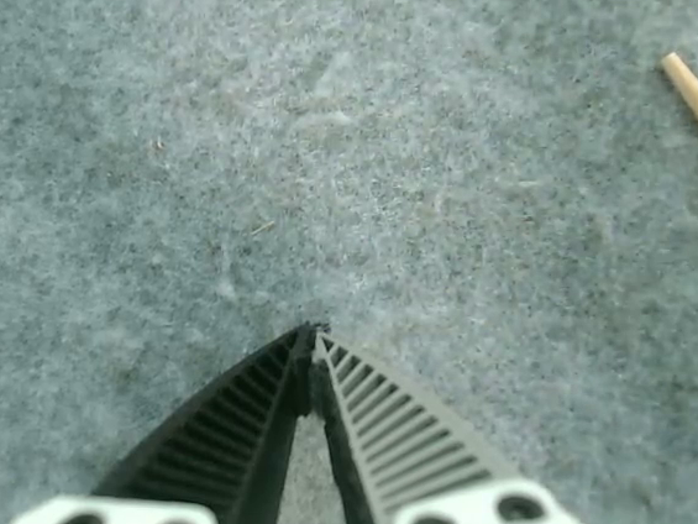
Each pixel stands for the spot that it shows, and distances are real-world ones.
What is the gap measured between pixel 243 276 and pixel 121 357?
35mm

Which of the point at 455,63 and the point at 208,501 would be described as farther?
the point at 455,63

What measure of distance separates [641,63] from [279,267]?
10.5 cm

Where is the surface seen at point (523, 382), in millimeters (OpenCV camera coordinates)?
(42, 29, 135)

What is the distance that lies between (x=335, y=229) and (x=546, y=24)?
0.076m

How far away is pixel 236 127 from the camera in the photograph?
141 millimetres

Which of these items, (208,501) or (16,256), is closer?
(208,501)

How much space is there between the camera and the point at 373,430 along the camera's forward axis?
0.090m

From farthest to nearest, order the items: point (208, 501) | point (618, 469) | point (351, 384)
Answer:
point (618, 469) → point (351, 384) → point (208, 501)

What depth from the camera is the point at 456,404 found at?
0.135m

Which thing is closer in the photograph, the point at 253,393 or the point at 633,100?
the point at 253,393

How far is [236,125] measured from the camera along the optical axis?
0.462 feet

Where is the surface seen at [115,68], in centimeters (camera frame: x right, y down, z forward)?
(-6.0, -5.0, 14.2)

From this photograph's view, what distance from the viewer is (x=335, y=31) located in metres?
0.143

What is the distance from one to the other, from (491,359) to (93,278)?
9.9cm

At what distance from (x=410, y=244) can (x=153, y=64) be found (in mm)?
80

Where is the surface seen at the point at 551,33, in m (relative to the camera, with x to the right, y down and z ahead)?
(0.052, -0.058, 0.143)

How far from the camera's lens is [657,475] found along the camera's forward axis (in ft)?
0.435

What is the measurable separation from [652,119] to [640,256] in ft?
0.115

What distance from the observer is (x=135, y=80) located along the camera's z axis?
142 millimetres

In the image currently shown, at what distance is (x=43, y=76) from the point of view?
0.142 metres

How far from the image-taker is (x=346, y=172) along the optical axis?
14.0 cm

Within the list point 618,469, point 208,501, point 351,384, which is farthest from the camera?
point 618,469
